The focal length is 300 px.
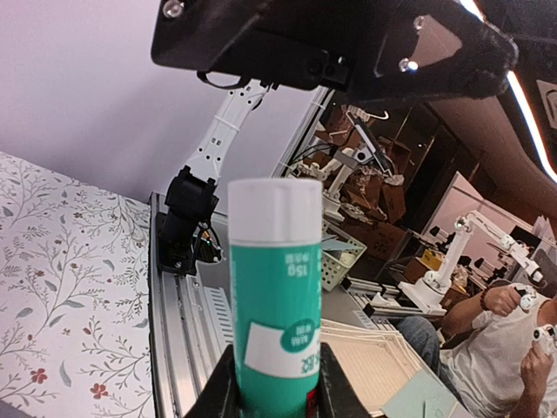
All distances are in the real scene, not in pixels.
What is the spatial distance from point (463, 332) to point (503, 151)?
171.54 inches

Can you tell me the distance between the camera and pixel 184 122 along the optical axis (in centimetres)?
65.3

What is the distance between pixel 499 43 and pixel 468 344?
1157 mm

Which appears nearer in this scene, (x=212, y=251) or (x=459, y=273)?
(x=212, y=251)

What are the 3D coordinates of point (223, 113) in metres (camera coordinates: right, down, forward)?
(-0.086, -0.150, 0.467)

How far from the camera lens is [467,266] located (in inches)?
105.86

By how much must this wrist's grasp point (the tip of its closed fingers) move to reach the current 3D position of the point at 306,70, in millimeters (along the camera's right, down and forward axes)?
(13, -110, 25)

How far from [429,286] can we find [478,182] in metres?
5.370

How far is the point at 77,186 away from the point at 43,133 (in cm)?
16.9

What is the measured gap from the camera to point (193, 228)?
0.524 meters

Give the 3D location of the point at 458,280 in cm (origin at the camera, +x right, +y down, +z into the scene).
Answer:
(148.2, 61.7, 205.1)

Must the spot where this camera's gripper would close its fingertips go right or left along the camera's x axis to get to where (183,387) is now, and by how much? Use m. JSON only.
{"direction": "left", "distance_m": 0.103}

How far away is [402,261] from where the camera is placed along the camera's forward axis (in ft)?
10.069

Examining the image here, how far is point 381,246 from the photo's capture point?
12.055 feet

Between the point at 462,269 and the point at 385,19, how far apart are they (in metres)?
2.606

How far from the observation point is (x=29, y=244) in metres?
0.321

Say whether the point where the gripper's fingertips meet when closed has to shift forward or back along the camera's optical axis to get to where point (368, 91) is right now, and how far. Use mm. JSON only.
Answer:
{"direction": "forward", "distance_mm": 21}

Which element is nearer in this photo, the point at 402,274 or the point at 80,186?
the point at 80,186

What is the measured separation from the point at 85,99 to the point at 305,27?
635mm

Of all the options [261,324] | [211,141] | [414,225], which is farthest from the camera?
[414,225]

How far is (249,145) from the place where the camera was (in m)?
0.748

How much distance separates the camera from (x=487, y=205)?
3.281 m

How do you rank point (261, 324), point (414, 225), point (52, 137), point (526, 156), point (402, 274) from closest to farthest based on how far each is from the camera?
point (261, 324) < point (52, 137) < point (402, 274) < point (526, 156) < point (414, 225)

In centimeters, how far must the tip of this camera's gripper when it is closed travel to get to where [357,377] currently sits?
42.7

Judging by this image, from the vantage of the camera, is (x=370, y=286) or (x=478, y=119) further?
(x=478, y=119)

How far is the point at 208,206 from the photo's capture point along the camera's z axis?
19.48 inches

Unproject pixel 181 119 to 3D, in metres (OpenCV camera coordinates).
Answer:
(-0.219, -0.198, 0.649)
